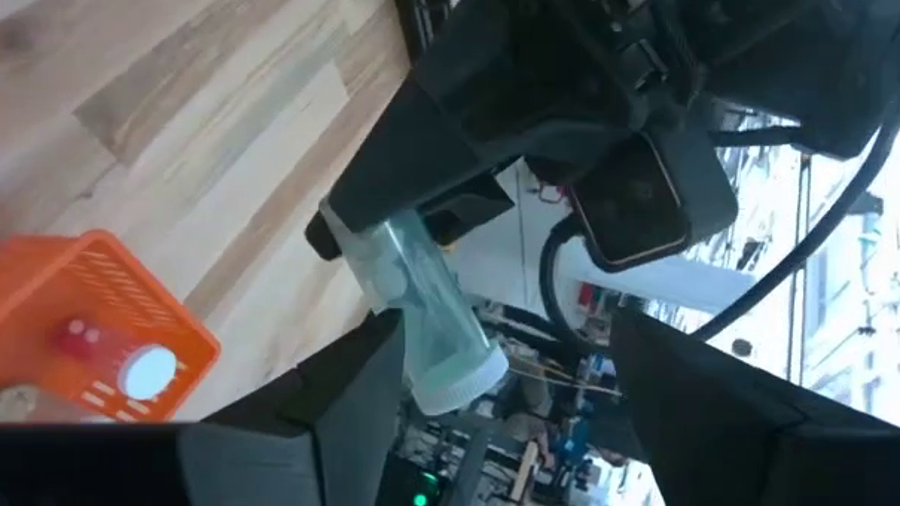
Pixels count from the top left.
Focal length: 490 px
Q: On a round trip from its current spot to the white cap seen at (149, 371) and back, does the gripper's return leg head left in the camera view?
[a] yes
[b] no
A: b
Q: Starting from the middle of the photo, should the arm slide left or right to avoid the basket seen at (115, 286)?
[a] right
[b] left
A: a
